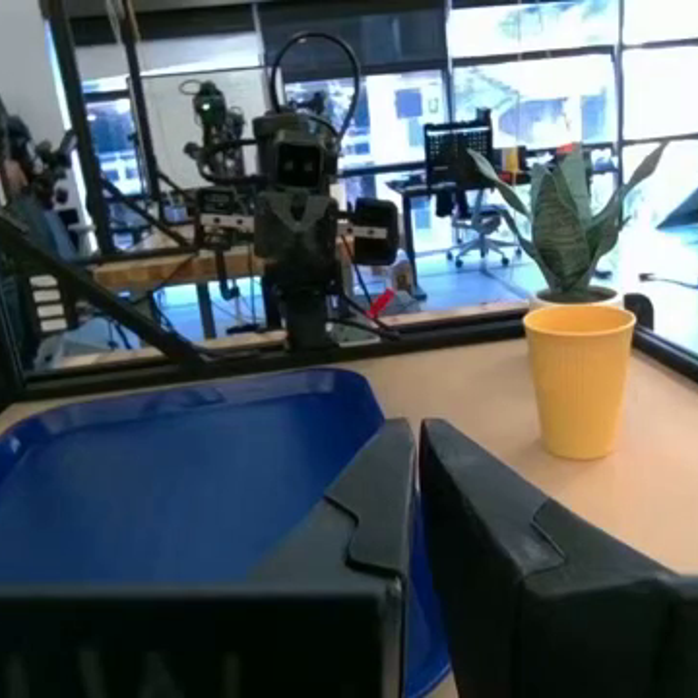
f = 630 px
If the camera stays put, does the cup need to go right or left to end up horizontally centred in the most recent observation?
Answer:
left
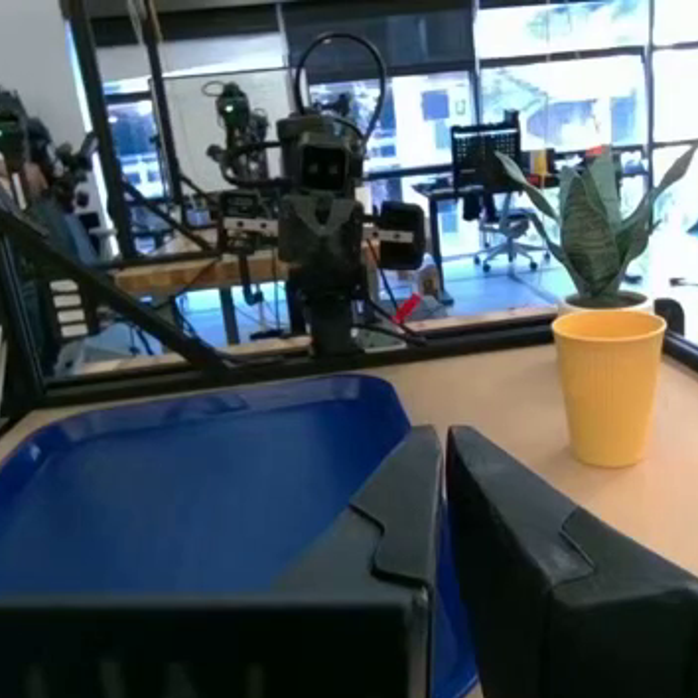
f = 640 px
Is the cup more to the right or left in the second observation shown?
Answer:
right
